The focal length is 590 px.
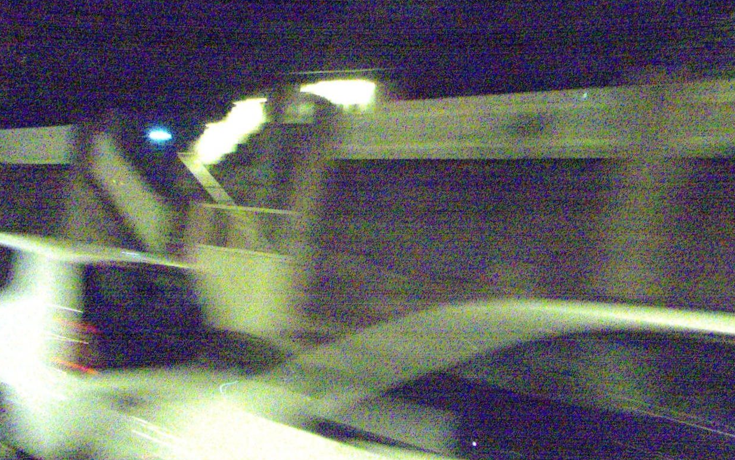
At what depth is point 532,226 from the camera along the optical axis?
5646 mm

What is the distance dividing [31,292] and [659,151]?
16.2 ft

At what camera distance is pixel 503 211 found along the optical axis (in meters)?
5.73

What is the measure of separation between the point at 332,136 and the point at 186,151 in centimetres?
507

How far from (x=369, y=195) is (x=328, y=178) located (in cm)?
65

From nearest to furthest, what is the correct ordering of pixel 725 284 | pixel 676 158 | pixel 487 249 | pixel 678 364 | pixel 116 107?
pixel 678 364, pixel 725 284, pixel 676 158, pixel 487 249, pixel 116 107

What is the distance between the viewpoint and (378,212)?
21.6 feet

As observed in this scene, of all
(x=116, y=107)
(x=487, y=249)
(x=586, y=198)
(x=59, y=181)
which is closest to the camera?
(x=586, y=198)

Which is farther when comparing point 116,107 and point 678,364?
point 116,107

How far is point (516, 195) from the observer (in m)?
5.74

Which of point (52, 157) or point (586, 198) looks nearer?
point (586, 198)

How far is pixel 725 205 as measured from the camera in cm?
481

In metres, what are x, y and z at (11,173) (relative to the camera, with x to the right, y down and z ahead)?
(-6.46, -0.98, 10.93)

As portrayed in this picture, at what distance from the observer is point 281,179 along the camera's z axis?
33.0 feet

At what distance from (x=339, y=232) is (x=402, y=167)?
1.02m

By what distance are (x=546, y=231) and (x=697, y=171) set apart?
133 cm

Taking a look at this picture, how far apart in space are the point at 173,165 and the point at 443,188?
9021 millimetres

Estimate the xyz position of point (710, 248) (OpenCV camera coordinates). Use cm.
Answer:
(283, 15, 479)

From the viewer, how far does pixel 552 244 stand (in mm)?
5505

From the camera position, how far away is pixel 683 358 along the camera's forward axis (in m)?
1.58

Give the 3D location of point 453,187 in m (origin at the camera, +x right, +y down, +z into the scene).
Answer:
(0.90, -0.42, 6.16)

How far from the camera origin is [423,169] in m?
6.42

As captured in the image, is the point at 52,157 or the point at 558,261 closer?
the point at 558,261
